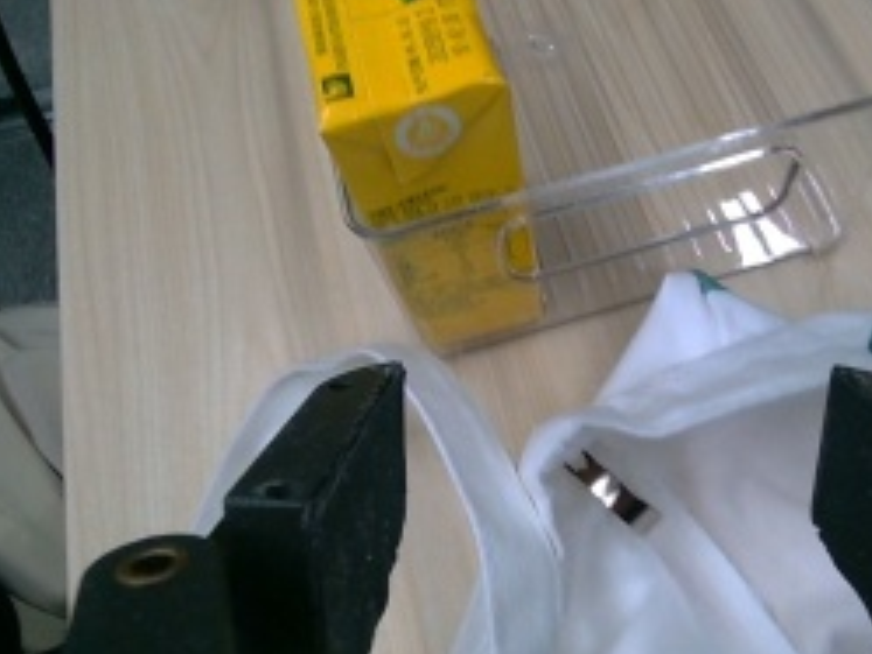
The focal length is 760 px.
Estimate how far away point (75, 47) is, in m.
0.339
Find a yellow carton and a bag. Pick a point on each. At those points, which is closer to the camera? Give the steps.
Yellow carton: at (407, 75), depth ≈ 16.0 cm
Bag: at (670, 652), depth ≈ 18.6 cm
Comparison: 16.0 < 18.6
Closer: yellow carton
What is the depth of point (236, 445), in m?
0.228
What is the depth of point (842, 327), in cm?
19.8
